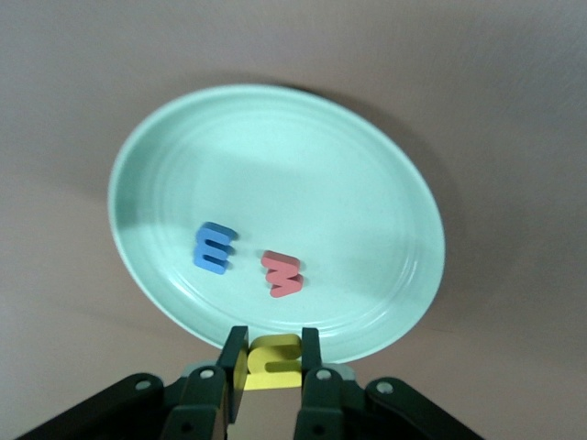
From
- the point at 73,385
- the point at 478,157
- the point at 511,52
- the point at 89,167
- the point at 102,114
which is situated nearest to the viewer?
the point at 511,52

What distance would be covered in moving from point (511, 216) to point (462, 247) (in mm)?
32

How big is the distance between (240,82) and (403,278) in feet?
0.489

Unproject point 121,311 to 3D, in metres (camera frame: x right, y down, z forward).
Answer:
(-0.156, 0.078, 0.315)

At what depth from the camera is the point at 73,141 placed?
227 millimetres

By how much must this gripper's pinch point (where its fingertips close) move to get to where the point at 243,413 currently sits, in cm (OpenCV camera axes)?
(-4.6, 13.9, 20.9)

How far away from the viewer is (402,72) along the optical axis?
0.171m

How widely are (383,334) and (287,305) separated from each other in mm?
71

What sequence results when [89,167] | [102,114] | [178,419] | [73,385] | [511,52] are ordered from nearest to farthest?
1. [178,419]
2. [511,52]
3. [102,114]
4. [89,167]
5. [73,385]

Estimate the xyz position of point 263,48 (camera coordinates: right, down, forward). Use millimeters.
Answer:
(-16, -88, 176)

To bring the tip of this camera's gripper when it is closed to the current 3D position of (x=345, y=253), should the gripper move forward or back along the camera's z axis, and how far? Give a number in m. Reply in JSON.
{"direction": "forward", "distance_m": 0.065}

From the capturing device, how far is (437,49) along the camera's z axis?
16.2 cm

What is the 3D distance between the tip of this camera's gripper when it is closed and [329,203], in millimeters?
93

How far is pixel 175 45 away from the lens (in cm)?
18.3

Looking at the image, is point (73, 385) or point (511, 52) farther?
point (73, 385)

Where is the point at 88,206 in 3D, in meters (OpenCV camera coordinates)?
(-0.150, -0.012, 0.254)

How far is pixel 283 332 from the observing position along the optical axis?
0.273 meters

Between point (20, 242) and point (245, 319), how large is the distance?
0.196m

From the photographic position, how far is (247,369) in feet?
0.501

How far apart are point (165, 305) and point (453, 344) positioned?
213mm

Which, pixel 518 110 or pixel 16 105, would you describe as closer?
pixel 518 110

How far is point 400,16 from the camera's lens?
158 millimetres

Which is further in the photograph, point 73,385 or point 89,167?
point 73,385

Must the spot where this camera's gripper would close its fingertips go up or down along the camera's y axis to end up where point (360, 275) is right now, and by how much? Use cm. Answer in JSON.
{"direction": "up", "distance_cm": 2.8}

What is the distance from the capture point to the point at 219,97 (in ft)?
0.553

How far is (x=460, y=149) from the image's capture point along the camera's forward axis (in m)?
0.185

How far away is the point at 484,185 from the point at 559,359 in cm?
15.5
